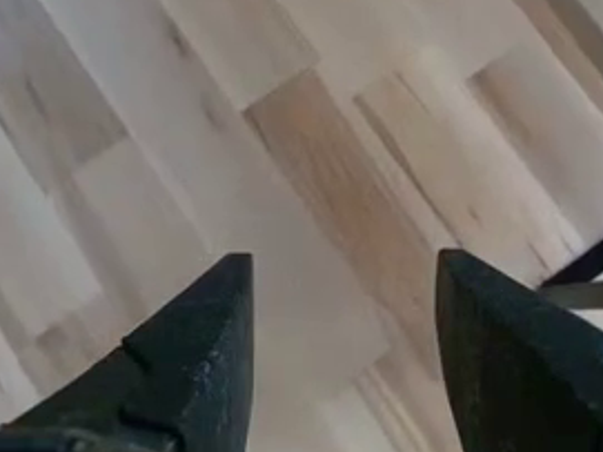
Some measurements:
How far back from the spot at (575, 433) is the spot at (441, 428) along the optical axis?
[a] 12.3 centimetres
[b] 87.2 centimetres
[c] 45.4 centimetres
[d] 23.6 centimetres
[d]
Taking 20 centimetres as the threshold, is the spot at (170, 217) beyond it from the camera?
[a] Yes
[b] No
[a]
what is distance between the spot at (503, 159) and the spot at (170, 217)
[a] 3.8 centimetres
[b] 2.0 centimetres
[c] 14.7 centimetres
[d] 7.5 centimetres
[c]
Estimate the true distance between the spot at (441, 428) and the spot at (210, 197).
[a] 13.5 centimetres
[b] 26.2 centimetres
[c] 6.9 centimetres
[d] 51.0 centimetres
[a]
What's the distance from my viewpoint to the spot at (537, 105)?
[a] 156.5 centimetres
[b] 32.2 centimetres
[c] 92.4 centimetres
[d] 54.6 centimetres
[b]
